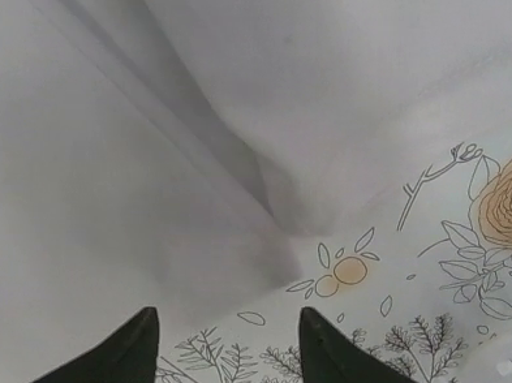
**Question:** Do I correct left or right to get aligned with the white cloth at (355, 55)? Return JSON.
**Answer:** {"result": "right"}

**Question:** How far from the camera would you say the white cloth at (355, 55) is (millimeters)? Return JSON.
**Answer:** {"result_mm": 138}

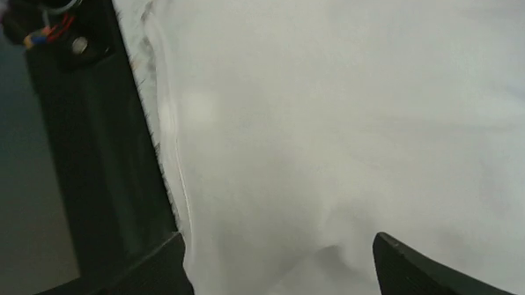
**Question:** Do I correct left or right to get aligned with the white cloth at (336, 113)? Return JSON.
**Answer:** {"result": "right"}

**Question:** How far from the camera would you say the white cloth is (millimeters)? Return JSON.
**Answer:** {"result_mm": 348}

